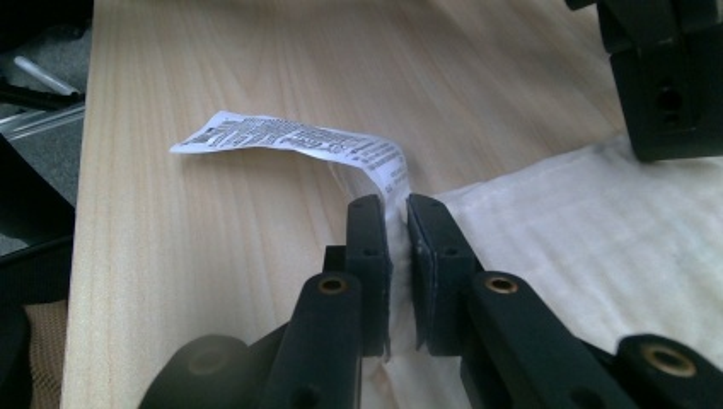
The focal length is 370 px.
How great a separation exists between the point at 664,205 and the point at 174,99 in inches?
7.23

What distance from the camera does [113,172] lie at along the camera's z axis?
140mm

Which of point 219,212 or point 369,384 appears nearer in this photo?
point 369,384

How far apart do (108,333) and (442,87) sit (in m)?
0.142

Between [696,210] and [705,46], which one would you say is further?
[696,210]

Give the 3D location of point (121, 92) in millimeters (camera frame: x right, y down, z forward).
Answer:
(-105, -49, 161)

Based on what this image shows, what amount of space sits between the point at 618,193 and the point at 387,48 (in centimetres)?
10.4

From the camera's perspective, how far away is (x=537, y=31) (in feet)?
0.514

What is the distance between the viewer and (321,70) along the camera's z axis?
0.515 ft

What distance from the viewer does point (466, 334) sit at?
7.5 cm

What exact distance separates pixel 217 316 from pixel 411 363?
0.061m

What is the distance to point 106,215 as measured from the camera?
130mm

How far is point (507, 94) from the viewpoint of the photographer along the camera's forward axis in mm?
141

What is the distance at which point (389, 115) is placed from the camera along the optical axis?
0.465ft

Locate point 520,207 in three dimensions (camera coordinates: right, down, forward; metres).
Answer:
(0.051, 0.001, 0.118)

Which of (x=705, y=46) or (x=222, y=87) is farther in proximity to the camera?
(x=222, y=87)

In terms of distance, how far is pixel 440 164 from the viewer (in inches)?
5.07

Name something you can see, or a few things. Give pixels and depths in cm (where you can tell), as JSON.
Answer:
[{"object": "printed white care label", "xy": [290, 142]}, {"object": "pale wooden table", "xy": [256, 58], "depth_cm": 16.5}, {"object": "white woven cloth", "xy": [589, 256], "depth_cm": 10.8}]
